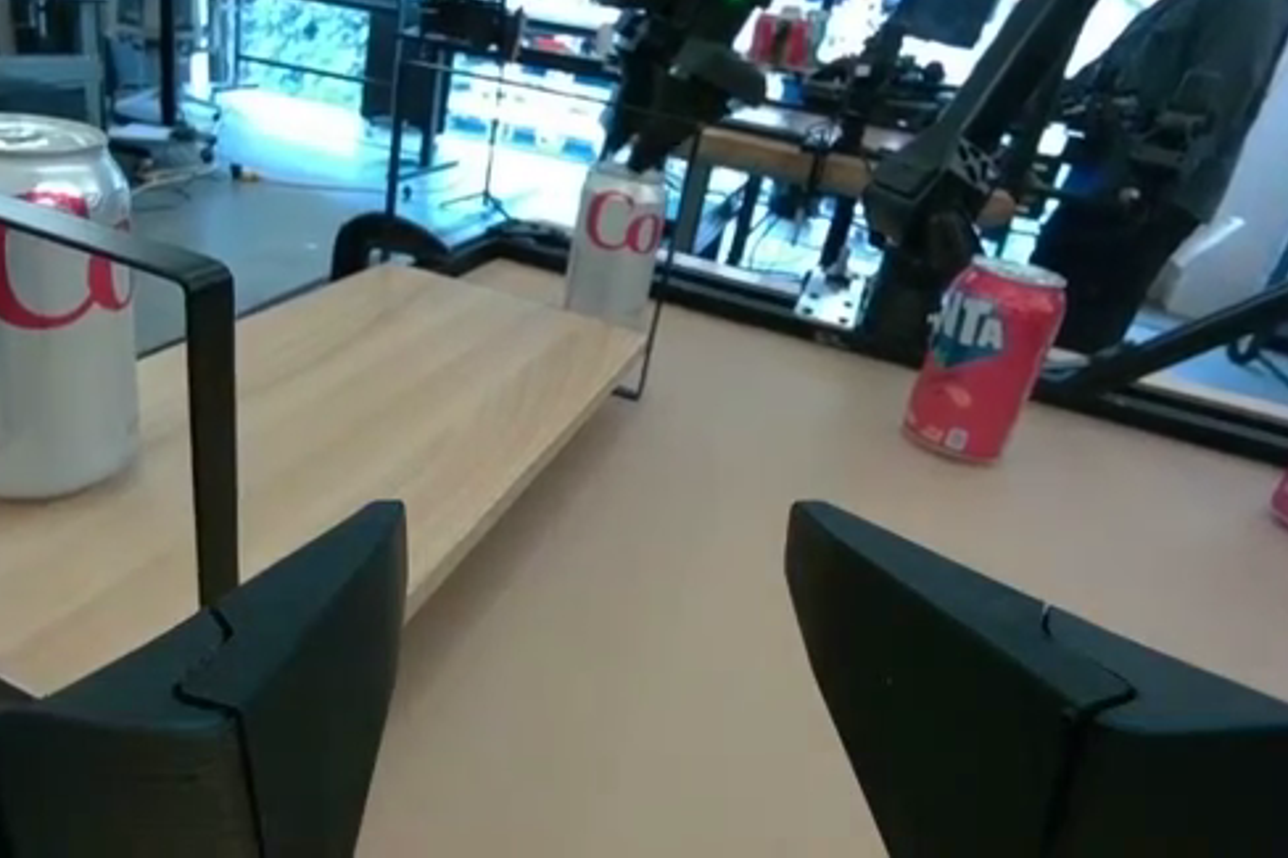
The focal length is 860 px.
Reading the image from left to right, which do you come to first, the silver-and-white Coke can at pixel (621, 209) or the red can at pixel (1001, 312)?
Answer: the silver-and-white Coke can
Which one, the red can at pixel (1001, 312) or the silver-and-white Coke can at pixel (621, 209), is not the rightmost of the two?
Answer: the silver-and-white Coke can
